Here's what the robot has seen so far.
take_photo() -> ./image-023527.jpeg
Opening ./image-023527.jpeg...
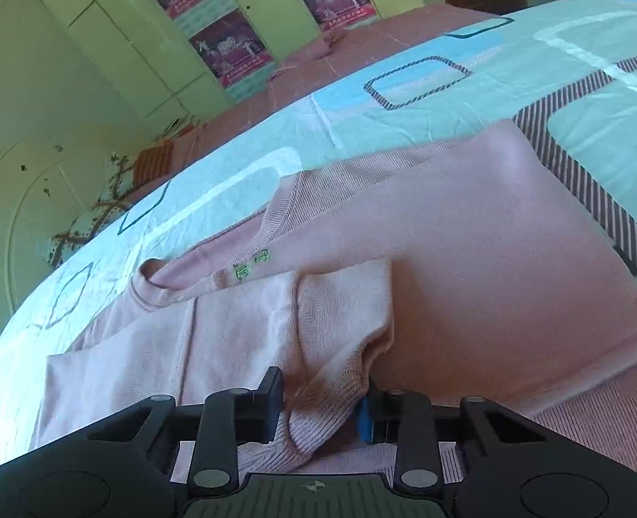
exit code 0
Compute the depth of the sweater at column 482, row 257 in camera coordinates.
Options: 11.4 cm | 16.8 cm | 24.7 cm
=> 16.8 cm
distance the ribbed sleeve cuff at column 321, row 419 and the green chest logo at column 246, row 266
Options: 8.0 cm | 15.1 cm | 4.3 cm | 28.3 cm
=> 15.1 cm
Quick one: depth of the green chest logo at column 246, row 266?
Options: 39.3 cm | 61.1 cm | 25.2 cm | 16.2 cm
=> 25.2 cm
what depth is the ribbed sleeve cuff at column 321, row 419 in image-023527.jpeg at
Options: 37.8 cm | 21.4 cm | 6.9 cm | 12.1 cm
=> 12.1 cm
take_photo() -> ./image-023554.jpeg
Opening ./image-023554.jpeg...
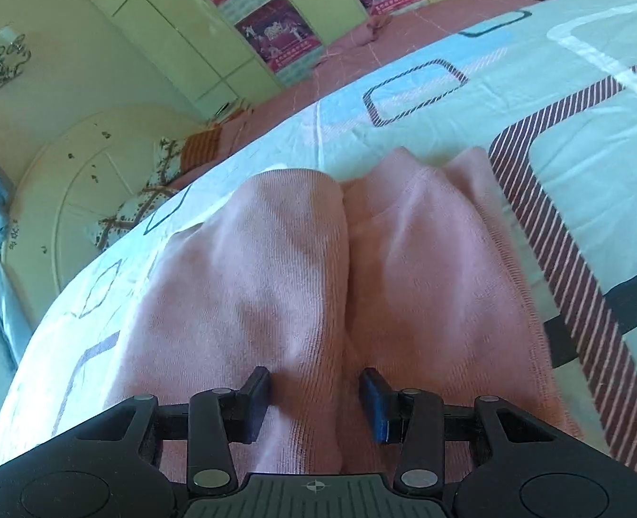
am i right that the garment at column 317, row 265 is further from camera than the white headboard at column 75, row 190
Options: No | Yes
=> No
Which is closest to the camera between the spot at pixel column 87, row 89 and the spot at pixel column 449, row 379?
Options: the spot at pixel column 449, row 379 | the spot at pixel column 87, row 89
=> the spot at pixel column 449, row 379
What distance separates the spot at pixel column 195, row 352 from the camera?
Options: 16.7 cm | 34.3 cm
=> 16.7 cm
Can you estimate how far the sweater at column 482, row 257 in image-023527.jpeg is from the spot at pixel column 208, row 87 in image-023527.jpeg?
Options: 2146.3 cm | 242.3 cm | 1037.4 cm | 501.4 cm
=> 242.3 cm
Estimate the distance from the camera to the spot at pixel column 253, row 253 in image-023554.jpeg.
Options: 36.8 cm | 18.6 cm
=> 18.6 cm
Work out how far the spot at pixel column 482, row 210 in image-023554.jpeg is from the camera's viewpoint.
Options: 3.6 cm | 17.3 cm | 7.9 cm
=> 17.3 cm
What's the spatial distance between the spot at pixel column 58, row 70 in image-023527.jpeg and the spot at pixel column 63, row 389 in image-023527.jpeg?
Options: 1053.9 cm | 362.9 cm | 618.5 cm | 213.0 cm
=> 213.0 cm
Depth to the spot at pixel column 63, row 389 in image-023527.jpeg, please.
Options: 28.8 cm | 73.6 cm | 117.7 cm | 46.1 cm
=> 28.8 cm
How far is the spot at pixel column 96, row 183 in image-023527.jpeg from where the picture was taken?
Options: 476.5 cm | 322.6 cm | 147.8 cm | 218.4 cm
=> 147.8 cm
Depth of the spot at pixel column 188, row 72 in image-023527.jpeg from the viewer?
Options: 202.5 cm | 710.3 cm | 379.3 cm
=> 202.5 cm
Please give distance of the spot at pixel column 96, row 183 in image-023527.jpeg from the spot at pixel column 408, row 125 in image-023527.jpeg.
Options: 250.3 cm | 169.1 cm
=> 169.1 cm
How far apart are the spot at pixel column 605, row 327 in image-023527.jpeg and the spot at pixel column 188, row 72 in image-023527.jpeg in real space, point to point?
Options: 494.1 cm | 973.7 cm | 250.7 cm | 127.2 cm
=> 250.7 cm
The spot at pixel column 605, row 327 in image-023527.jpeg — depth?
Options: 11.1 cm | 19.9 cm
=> 11.1 cm
